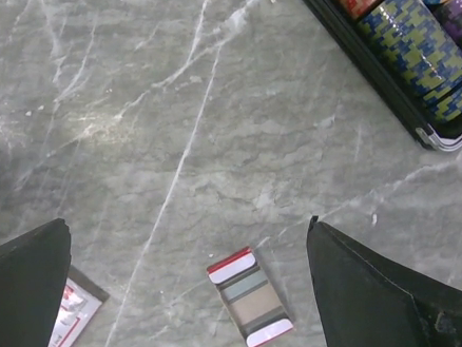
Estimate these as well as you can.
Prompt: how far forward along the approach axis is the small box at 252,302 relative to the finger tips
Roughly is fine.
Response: 5 cm

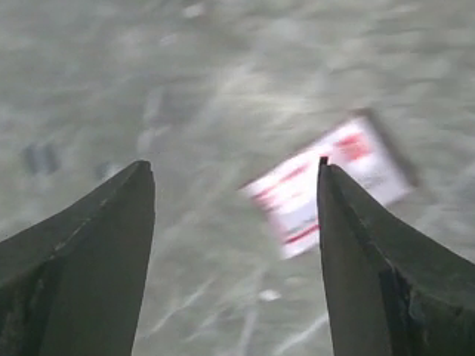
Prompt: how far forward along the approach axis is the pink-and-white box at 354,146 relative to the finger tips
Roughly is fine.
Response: 6 cm

